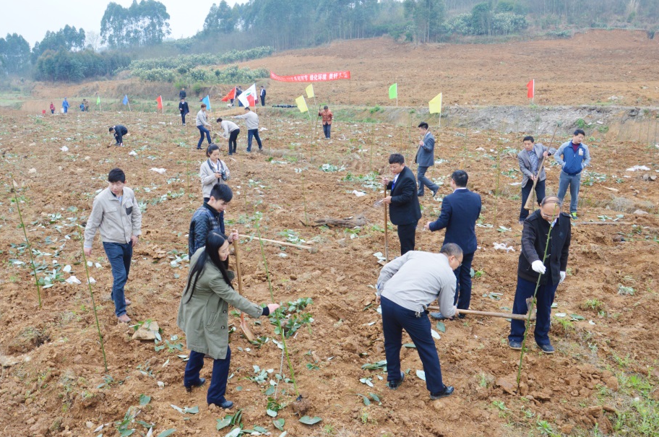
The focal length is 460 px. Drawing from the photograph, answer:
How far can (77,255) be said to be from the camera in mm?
6757

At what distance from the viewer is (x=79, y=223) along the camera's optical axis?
801 cm

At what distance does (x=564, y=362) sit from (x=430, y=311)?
1.46 metres

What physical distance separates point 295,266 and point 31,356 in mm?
3210

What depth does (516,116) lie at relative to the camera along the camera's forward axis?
18408 mm

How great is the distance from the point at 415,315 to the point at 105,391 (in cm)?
273

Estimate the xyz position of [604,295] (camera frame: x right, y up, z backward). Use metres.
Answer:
(3.41, -0.96, -5.75)

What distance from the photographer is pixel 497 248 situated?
7.24m

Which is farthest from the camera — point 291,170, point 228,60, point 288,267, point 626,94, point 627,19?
point 228,60

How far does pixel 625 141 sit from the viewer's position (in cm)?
1525

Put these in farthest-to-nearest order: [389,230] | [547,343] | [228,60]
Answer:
[228,60], [389,230], [547,343]

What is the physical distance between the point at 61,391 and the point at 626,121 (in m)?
18.3

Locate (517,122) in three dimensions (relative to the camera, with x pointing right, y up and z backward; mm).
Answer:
(7373, 3768, -18128)

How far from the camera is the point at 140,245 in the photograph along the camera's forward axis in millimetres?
7130

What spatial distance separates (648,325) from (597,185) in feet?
20.9

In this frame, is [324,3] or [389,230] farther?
[324,3]

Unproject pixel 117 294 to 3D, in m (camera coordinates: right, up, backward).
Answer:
(-2.30, -0.82, -5.01)

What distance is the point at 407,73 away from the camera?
112 feet

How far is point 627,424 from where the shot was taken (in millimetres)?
3744

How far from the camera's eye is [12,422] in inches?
149

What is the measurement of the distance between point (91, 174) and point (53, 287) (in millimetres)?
5906

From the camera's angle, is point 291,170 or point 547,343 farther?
point 291,170

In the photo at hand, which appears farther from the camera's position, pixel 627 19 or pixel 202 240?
pixel 627 19
